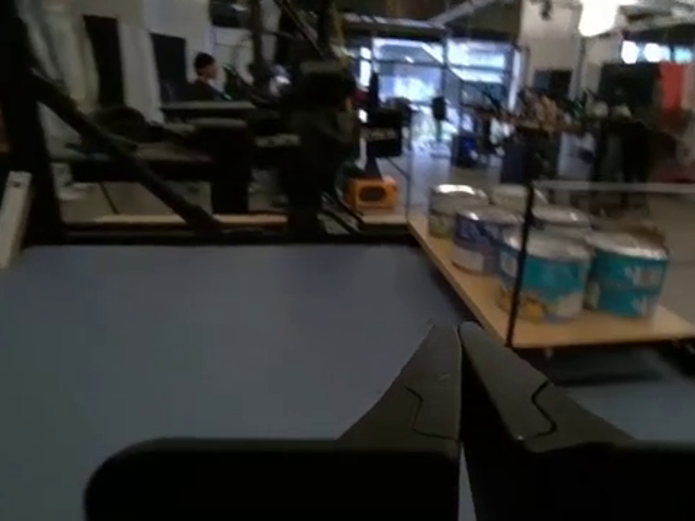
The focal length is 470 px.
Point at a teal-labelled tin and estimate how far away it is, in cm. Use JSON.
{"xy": [630, 259], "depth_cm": 43.2}
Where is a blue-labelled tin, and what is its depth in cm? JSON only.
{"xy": [553, 284], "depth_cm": 41.8}
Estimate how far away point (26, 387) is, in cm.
36.5
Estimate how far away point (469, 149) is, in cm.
475.5
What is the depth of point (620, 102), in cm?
428.6
